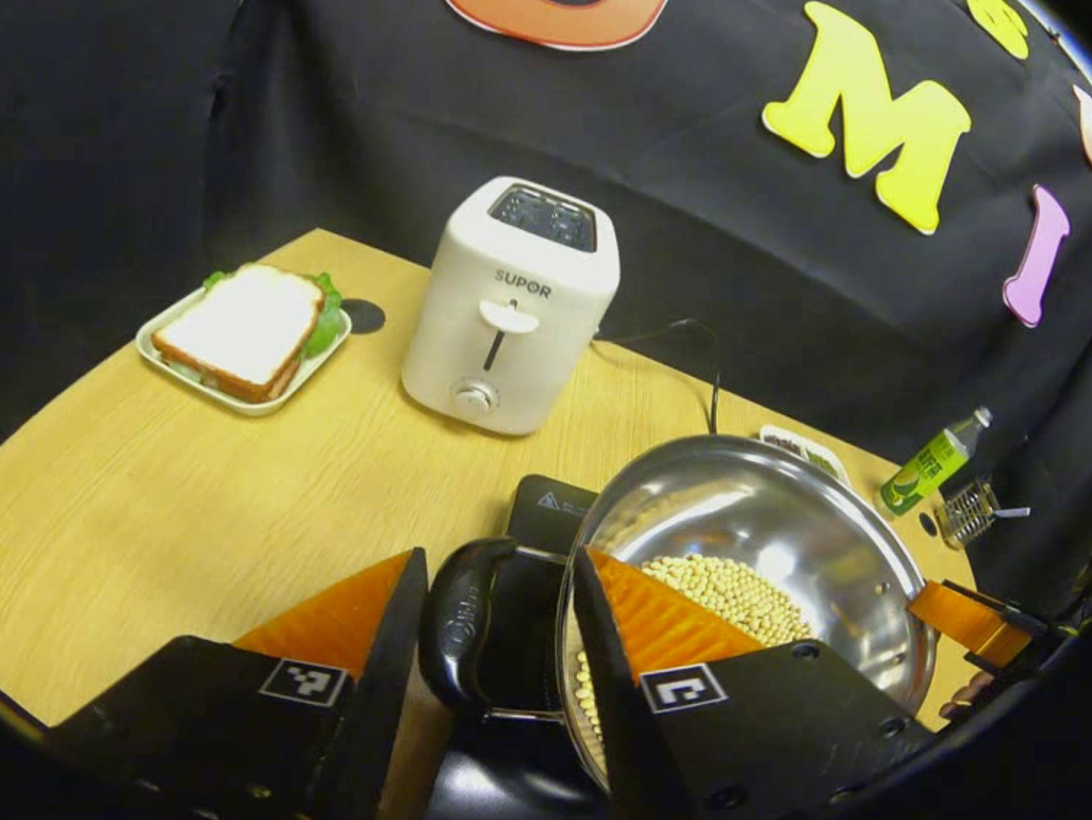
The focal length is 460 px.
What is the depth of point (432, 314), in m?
0.283
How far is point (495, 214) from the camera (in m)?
0.296
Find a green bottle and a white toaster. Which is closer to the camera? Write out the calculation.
Green bottle: pixel (901, 485), depth ≈ 42.1 cm
White toaster: pixel (527, 260), depth ≈ 25.3 cm
Depths: 25.3 < 42.1
Closer: white toaster
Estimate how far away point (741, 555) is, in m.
0.235
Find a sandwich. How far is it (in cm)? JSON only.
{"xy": [237, 340], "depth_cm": 26.0}
